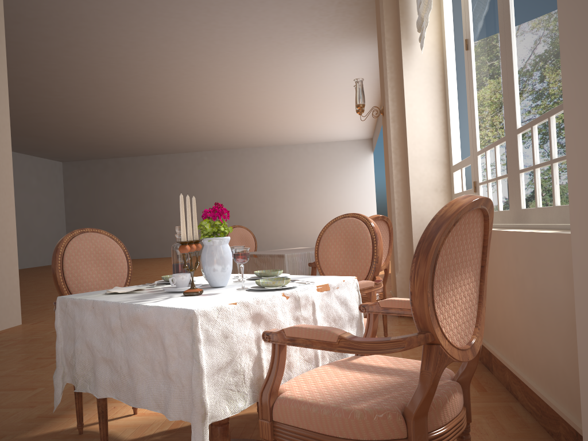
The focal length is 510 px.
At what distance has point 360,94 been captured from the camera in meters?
4.83

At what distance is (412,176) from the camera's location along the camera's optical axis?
4.45 meters

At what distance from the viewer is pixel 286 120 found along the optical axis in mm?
14899

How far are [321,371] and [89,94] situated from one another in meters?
11.0

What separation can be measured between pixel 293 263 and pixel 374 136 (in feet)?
47.7

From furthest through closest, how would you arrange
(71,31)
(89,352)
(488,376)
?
1. (71,31)
2. (488,376)
3. (89,352)

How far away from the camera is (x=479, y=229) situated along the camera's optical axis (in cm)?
133

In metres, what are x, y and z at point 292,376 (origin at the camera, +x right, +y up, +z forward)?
(0.00, -0.47, 1.59)

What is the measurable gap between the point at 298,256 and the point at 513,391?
6.09 feet

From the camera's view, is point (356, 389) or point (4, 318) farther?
point (4, 318)

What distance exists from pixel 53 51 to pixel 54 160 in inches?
491

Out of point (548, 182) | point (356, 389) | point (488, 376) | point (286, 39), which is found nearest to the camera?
point (356, 389)

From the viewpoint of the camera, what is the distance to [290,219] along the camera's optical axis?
63.2 ft

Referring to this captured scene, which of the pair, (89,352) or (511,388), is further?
(511,388)

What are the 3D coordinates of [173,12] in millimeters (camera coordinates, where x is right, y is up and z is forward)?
(-1708, 3021, 7195)

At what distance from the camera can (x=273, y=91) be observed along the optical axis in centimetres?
1163

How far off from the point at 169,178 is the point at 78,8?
13094 millimetres

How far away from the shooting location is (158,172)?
19824mm

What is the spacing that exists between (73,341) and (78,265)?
2.28 feet

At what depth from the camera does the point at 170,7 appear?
7.03m

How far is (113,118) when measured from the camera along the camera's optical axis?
13354 millimetres

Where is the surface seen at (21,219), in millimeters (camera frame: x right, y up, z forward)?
(-9398, 263, 17564)
